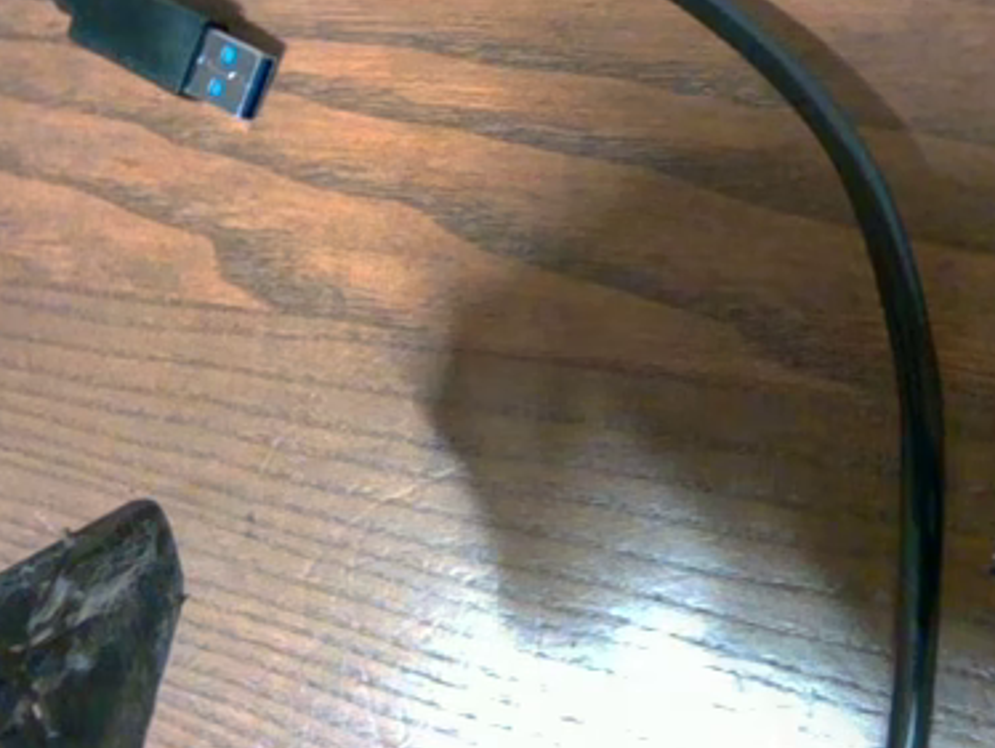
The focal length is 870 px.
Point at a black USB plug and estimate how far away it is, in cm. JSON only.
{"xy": [147, 33], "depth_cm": 15.6}
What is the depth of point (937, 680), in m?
0.11
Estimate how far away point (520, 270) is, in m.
0.13
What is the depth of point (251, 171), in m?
0.15
